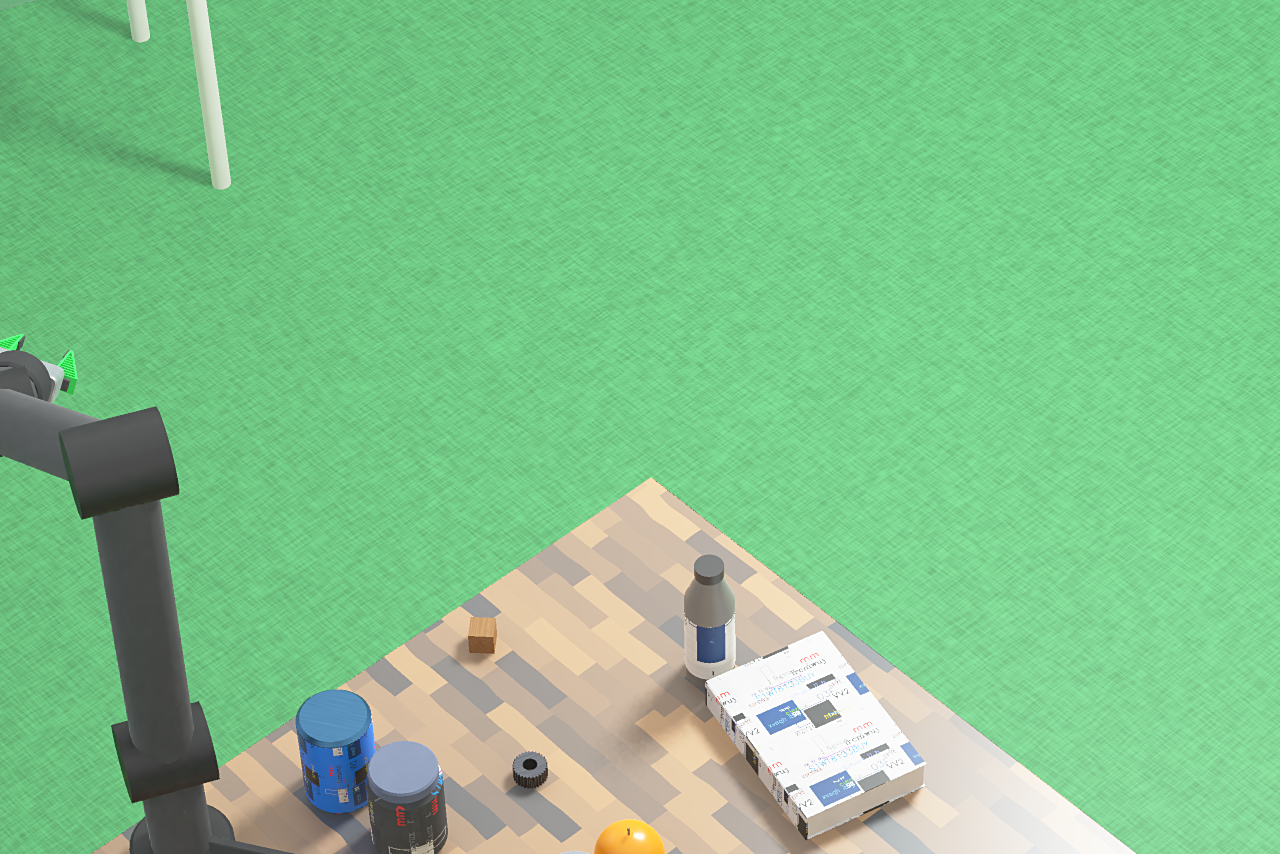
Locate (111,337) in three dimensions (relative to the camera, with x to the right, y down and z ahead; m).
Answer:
(-0.748, -0.127, 4.965)

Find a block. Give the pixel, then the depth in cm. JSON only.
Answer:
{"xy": [482, 635], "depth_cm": 358.5}

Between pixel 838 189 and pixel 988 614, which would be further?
pixel 838 189

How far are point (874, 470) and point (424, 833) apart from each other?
1.505m

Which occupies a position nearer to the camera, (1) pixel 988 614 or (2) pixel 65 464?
(2) pixel 65 464

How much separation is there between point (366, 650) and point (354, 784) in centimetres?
111.7

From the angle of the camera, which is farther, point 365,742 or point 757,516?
point 757,516

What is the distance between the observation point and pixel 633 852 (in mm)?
3344

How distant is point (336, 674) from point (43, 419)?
4.900ft

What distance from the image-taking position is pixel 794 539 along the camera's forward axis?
4.664m

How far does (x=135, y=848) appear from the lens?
3.389 m

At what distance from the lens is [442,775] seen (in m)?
3.376

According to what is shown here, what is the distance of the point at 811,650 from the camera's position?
139.75 inches

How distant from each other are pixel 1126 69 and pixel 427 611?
1488mm

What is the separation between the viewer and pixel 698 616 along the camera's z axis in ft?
11.442

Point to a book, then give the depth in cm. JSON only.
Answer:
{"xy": [815, 735], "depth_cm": 347.1}

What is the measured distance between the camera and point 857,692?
350.9 cm

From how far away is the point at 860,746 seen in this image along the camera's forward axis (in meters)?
3.460

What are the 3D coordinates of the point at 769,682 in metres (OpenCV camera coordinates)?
(0.130, 0.257, 3.521)
